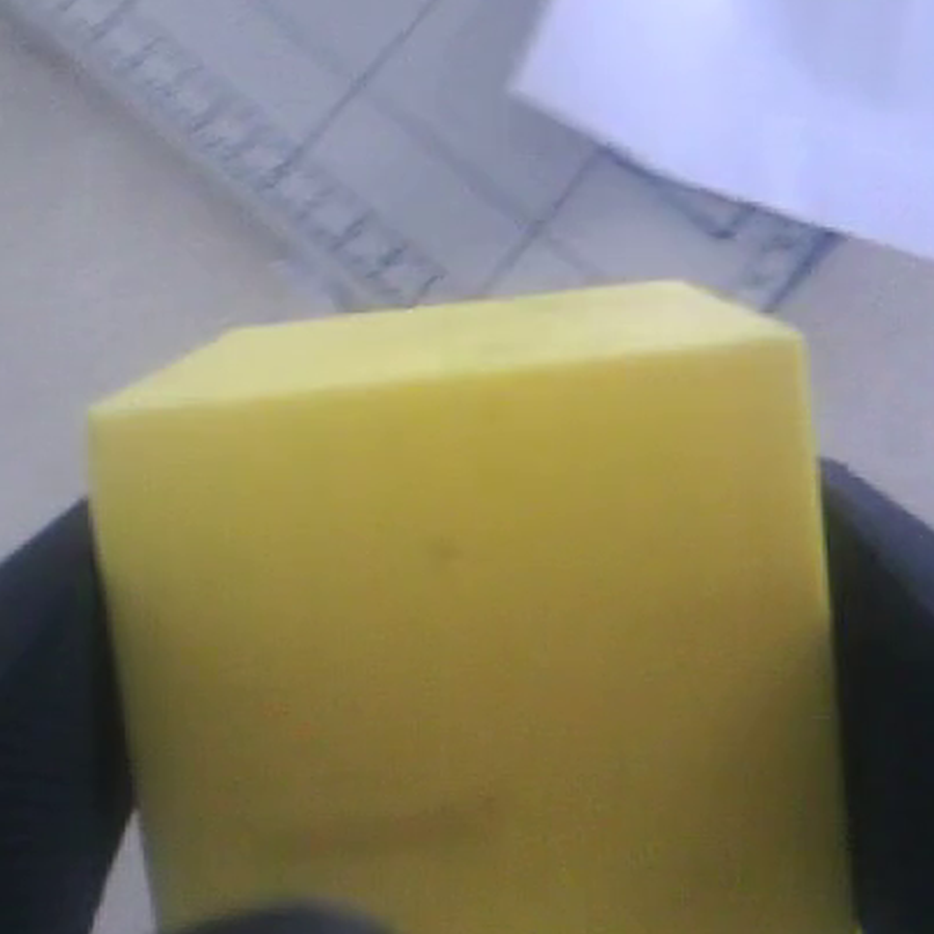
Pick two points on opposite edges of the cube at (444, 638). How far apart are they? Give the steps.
Physical span ≈ 6.3 cm
Opposite edges: (118, 667), (827, 606)
Span in the image = √((827 - 118)² + (667 - 606)²) = 712 px
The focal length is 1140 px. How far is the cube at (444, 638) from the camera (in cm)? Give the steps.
Distance = focal length × physical span / span in the image = 1140 × 6.3 / 712 = 10.1 cm
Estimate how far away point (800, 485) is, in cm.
10.2
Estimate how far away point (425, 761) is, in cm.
7.0
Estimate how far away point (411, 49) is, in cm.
24.5
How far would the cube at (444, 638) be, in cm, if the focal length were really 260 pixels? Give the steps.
Distance = focal length × physical span / span in the image = 260 × 6.3 / 712 = 2.3 cm
